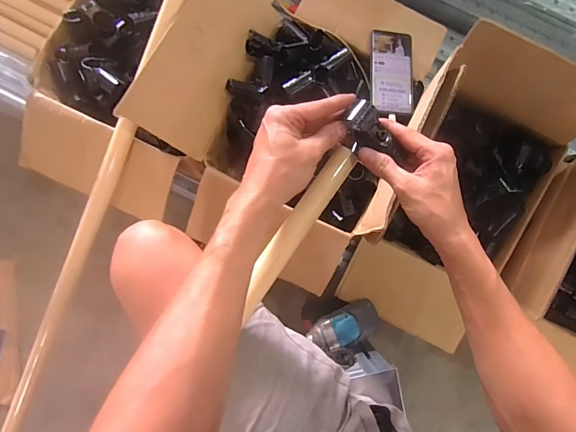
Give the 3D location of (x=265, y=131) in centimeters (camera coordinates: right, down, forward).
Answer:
(-1.8, -7.8, 35.1)

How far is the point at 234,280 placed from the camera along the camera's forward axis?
1.020 ft

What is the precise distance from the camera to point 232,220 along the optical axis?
1.065 ft

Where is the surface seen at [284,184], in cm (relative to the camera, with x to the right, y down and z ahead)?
(-0.1, -2.9, 34.4)

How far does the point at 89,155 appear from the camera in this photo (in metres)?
0.686

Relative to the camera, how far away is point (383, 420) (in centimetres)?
45.7

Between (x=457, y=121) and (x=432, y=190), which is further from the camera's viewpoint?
(x=457, y=121)

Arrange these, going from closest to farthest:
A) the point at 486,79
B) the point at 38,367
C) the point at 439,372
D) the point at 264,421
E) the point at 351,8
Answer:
the point at 264,421, the point at 486,79, the point at 351,8, the point at 38,367, the point at 439,372

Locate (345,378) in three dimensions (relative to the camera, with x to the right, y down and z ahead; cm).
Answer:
(7.7, 20.9, 47.8)

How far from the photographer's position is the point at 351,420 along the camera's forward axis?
413mm

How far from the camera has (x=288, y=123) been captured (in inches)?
13.80

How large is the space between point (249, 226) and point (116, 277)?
0.187 m

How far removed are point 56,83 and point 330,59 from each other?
472 mm

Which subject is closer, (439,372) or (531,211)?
(531,211)

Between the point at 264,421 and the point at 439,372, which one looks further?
the point at 439,372

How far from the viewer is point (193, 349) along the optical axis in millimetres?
274

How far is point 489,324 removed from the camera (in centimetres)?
33.7

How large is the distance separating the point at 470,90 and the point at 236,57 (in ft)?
1.339

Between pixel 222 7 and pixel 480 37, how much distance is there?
405mm

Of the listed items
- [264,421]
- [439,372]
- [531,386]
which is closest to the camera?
[531,386]

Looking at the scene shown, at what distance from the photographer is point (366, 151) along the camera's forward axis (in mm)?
385

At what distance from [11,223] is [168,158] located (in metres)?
0.487

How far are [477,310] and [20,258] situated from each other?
36.93 inches
